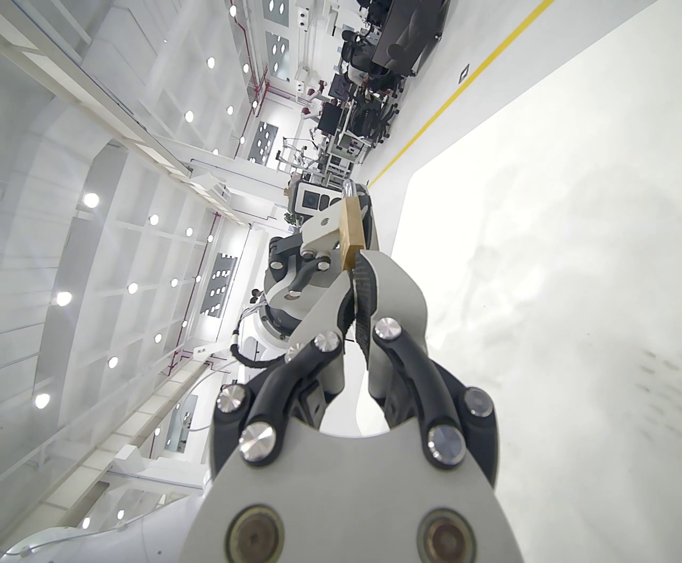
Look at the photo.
How far away does pixel column 145, row 216 sit from the point where this was shot?
4.49 meters
Distance of pixel column 550, row 10 from the lens?
1.22 meters
pixel column 106, row 102 further from lens than pixel column 159, row 57
(Y/N)
N
Report the depth value at pixel column 468, row 371.
0.29 meters
depth check: pixel column 170, row 232 vs pixel column 554, row 59, which is farther
pixel column 170, row 232
From pixel column 550, row 10, how far is pixel column 468, row 371?
2.05 meters
